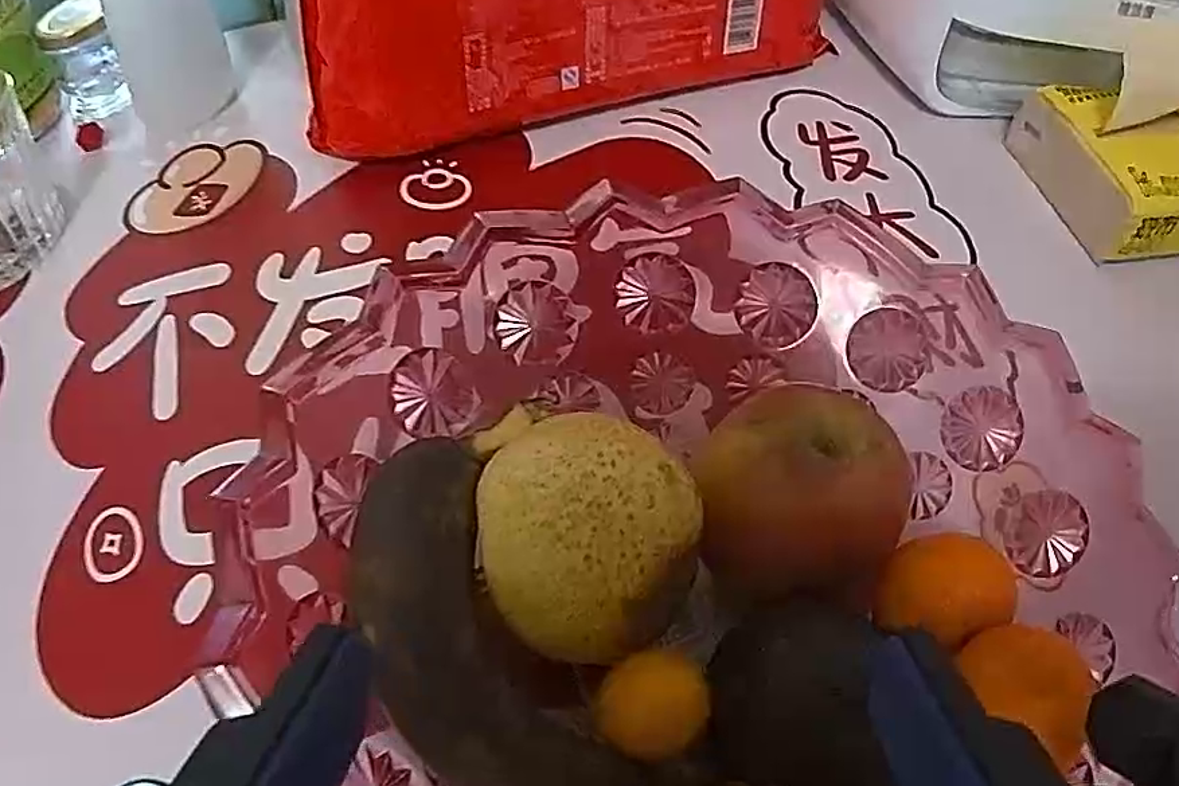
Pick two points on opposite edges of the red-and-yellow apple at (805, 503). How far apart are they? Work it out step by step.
True size ≈ 6.0 cm
Endpoints: (787, 385), (818, 588)
Size in the image = √((818 - 787)² + (588 - 385)²) = 205 px
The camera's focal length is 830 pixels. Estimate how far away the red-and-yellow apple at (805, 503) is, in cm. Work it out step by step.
Depth = focal length · true size / size in the image = 830 · 6.0 / 205 = 24.3 cm
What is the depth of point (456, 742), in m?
0.188
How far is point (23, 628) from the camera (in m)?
0.238
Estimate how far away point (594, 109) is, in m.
0.406
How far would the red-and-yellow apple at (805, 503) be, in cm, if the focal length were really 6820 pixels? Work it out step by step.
Depth = focal length · true size / size in the image = 6820 · 6.0 / 205 = 199.6 cm
